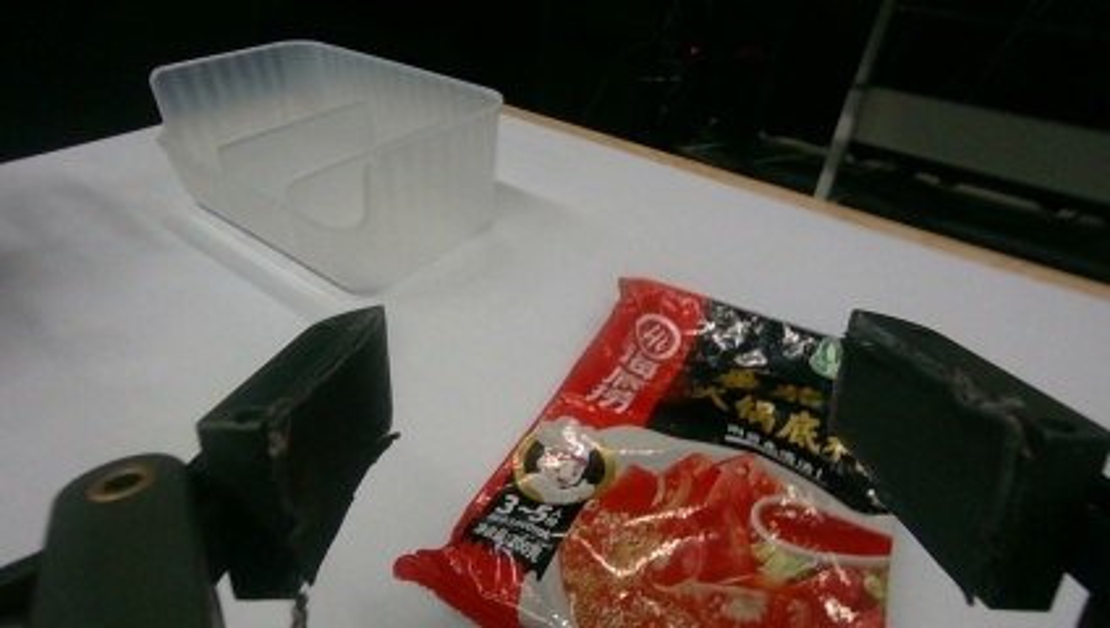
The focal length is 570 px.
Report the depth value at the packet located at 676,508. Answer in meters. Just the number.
0.206

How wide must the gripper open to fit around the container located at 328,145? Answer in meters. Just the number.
0.253

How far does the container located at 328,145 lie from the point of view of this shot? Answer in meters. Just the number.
0.429

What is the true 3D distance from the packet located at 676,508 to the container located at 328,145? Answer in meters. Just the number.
0.367

